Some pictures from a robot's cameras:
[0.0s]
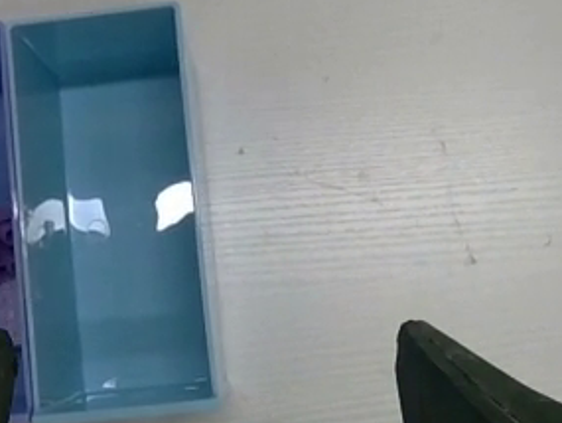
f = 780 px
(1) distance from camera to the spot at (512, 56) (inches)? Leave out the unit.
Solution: 15.6
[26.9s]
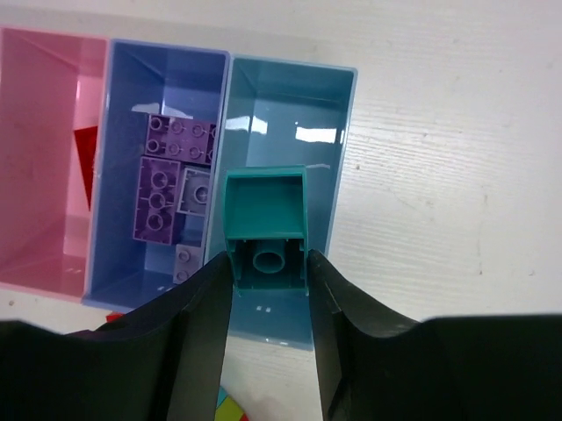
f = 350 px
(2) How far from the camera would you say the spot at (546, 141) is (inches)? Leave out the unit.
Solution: 9.9
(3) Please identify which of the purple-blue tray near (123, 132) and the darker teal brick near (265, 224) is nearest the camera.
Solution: darker teal brick
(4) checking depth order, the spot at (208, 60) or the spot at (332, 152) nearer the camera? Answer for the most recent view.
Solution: spot at (208, 60)
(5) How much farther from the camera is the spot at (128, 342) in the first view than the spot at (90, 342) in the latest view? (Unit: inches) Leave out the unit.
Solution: 13.0
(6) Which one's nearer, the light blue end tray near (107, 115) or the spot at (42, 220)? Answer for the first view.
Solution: spot at (42, 220)
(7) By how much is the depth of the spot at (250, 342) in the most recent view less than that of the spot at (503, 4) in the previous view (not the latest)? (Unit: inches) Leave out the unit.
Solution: 4.5
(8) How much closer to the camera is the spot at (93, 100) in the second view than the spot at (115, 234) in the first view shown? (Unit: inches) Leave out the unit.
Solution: 3.8
